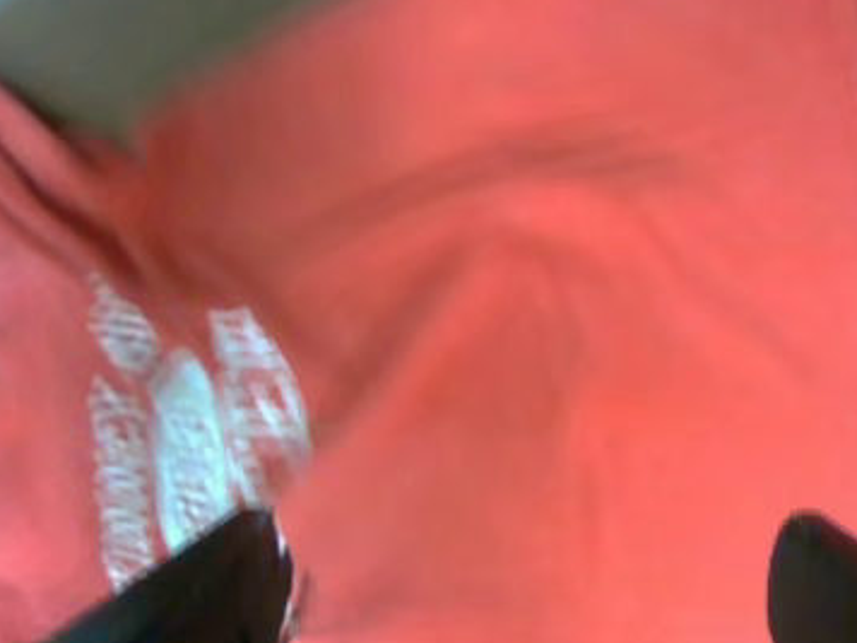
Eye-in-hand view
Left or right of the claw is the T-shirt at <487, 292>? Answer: Left, no doubt.
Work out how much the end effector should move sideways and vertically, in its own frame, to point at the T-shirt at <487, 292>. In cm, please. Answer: Shift 2.1 cm to the left and 10.5 cm down.
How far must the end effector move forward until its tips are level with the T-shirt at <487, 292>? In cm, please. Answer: About 27.8 cm along the axis.
